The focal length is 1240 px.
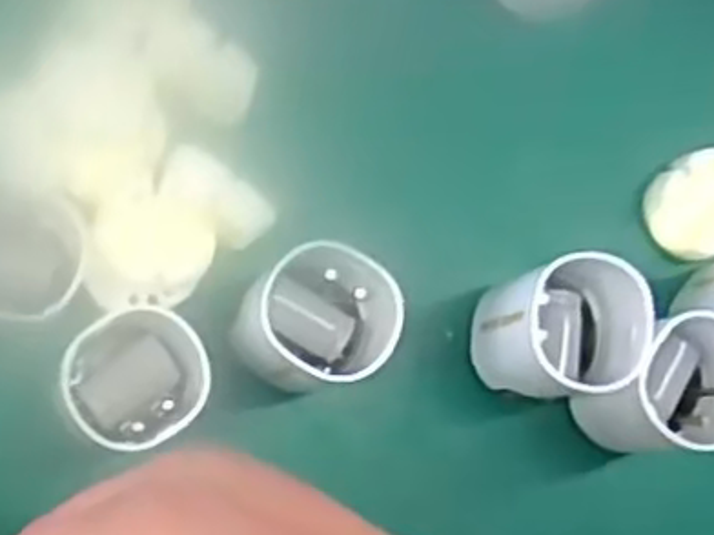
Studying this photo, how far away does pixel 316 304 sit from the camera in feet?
0.906

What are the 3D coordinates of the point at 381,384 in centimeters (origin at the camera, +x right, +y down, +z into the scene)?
(0.5, 2.9, 30.0)

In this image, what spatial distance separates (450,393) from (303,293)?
0.052m

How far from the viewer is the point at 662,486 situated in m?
0.315

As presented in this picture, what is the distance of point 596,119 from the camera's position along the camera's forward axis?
13.02 inches

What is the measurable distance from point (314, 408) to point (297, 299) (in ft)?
0.109

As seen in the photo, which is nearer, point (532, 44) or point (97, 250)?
point (97, 250)

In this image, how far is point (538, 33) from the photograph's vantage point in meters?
0.330

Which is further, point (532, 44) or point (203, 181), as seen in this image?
point (532, 44)

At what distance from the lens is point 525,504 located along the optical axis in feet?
1.007

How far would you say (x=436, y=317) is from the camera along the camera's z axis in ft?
1.008

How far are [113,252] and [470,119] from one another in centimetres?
10.1

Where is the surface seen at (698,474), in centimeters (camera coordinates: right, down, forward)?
(8.3, 5.2, 31.7)

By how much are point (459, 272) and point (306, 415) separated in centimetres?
5.3

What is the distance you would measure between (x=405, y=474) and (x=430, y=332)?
3.5 centimetres

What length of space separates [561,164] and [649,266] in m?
0.034

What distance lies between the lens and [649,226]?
1.063 ft

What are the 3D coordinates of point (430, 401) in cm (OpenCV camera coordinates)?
(1.7, 3.3, 30.4)

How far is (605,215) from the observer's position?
326mm

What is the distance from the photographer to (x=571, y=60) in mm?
331
